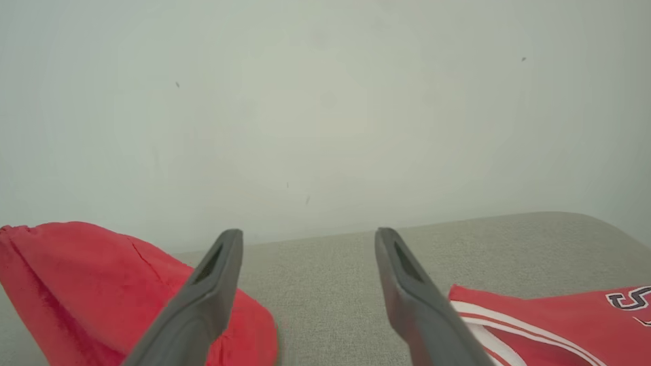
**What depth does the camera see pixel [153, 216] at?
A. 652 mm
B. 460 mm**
A

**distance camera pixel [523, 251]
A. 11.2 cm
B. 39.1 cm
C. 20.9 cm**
B

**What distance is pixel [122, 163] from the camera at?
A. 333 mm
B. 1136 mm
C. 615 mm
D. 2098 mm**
C

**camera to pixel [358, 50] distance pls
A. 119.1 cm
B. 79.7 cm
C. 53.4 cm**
C

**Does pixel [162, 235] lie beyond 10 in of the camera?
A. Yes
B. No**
A

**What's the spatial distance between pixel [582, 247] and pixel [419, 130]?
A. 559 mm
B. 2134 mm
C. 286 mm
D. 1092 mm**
C

